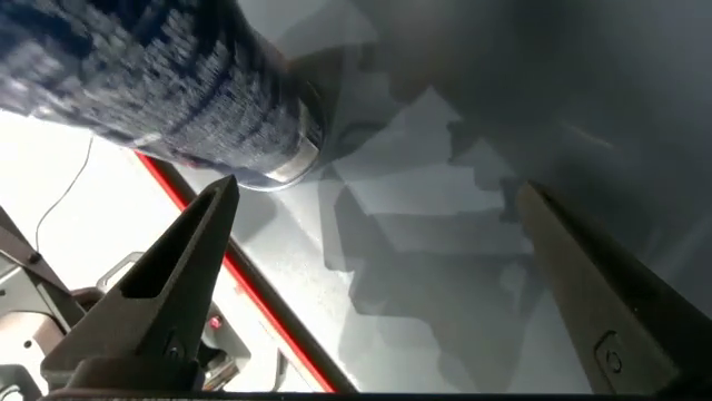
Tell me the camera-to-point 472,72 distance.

19.5cm

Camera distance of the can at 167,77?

7.2cm

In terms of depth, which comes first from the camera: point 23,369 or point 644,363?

point 644,363

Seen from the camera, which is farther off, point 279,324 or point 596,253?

point 279,324

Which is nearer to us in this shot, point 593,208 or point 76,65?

point 76,65

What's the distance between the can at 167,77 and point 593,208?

19.4cm

